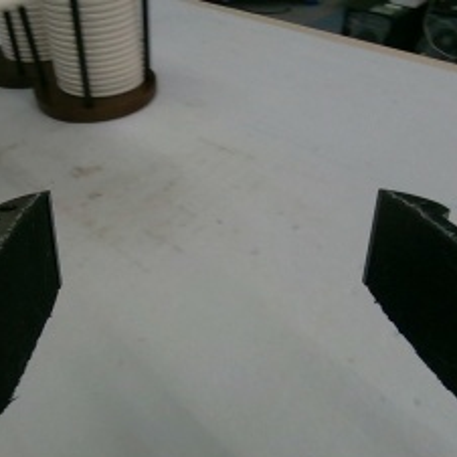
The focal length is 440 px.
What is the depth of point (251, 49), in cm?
45.7
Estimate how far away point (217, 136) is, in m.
0.332
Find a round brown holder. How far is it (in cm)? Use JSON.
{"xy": [63, 106], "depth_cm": 35.6}
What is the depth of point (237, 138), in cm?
32.9
